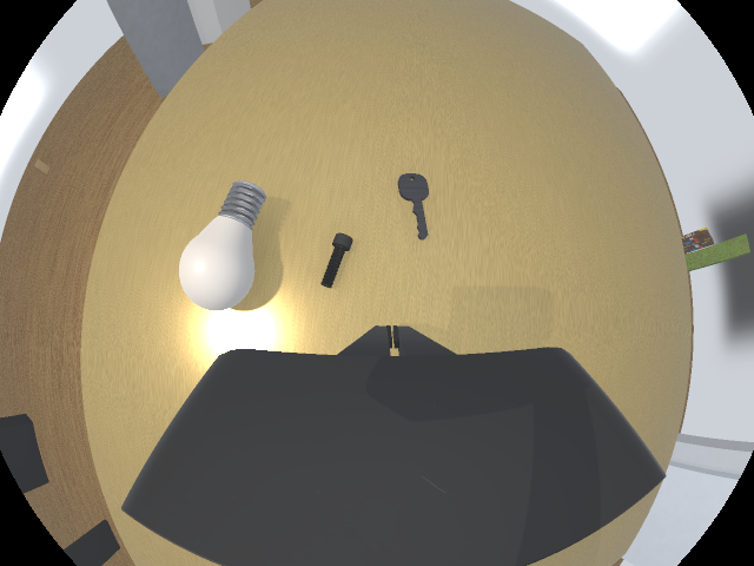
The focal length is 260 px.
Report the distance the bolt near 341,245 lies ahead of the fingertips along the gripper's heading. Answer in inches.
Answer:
1.8
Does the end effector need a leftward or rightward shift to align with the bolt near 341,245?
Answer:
left
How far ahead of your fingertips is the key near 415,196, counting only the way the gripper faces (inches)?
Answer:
3.2
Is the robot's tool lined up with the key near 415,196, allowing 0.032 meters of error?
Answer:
no
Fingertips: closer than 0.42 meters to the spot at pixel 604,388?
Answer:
yes
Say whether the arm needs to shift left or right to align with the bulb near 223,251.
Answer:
left
